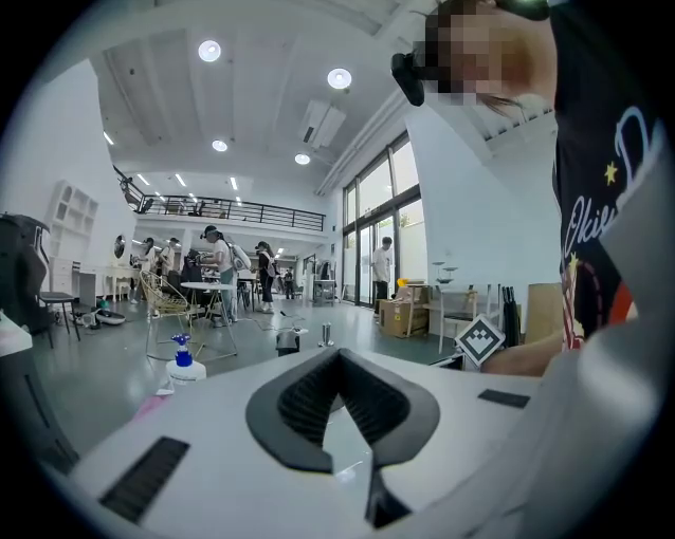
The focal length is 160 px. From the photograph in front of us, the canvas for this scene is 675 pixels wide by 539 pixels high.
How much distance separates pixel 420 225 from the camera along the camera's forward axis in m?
2.88

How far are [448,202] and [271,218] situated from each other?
5.64 metres

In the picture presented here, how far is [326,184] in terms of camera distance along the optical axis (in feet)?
18.72

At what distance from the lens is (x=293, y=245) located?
22.086 feet

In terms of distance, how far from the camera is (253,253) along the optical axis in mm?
6658

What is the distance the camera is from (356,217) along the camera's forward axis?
193.24 inches

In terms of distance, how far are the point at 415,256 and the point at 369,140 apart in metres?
3.44

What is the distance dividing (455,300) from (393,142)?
4151mm

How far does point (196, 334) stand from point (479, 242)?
3.76 m

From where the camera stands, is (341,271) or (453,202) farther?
(341,271)

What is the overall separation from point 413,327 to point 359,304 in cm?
261.1

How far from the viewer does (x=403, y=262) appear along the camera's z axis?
326.2 cm

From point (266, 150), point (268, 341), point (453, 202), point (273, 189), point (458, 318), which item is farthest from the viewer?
point (273, 189)

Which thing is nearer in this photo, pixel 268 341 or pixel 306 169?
pixel 268 341

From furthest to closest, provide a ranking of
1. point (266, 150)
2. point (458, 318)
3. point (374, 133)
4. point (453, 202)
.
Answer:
point (266, 150) → point (374, 133) → point (453, 202) → point (458, 318)

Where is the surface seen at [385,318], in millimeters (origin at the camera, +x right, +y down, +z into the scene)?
(686, 705, 2179)

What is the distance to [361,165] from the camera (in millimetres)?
4477

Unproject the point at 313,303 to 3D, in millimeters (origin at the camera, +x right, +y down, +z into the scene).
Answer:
(-755, 1097, 4975)

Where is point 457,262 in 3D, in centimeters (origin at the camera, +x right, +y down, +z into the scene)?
(168.5, -8.7, 193.5)

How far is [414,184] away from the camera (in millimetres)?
2964

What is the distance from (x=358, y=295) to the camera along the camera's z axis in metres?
4.62

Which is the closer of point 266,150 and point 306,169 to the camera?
point 266,150

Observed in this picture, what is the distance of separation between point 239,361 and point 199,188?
6692 millimetres
